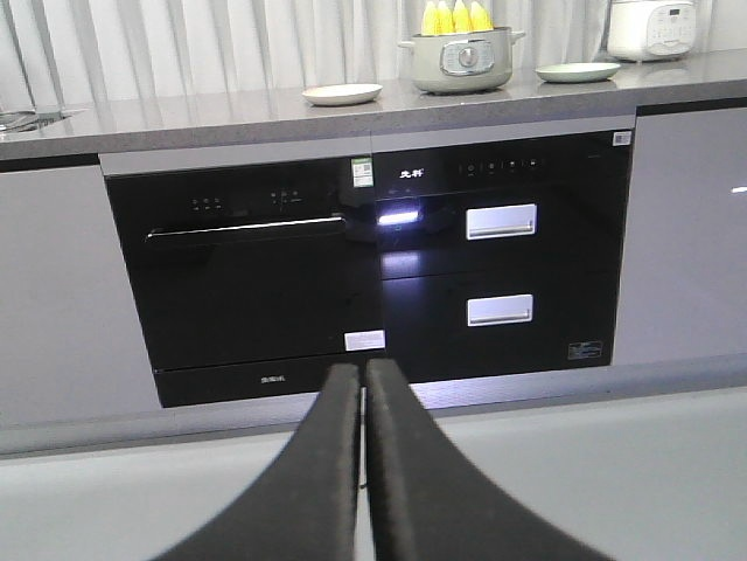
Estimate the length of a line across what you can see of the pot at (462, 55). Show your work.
Real span ~ 12.5 cm
Endpoints: (461, 33), (466, 91)
Span in the image = sqrt((466 - 461)**2 + (91 - 33)**2) = 58 px
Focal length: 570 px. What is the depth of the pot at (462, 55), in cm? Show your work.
Depth = focal length * real span / span in the image = 570 * 12.5 / 58 = 122.8 cm
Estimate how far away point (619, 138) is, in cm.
127.9
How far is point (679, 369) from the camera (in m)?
1.535
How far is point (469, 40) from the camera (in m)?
1.279
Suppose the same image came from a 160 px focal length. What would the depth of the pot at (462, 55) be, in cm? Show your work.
Depth = focal length * real span / span in the image = 160 * 12.5 / 58 = 34.5 cm
